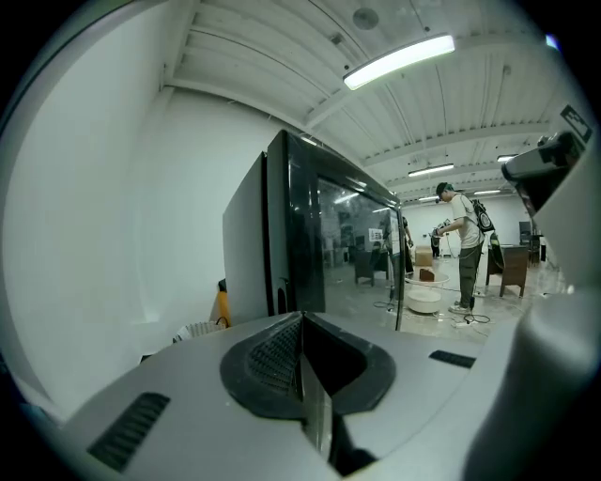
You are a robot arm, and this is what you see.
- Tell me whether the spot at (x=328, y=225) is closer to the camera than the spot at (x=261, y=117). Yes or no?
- yes
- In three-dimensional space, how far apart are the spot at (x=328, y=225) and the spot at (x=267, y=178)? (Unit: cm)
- approximately 8.5 cm
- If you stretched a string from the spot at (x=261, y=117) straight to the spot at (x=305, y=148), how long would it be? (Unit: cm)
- approximately 221.9 cm
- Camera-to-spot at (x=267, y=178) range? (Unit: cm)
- approximately 14.5 cm
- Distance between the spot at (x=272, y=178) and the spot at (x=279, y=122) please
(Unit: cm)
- approximately 237.6 cm
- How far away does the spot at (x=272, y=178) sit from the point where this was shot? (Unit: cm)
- approximately 13.1 cm
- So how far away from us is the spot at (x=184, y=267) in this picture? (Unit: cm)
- approximately 105.2 cm
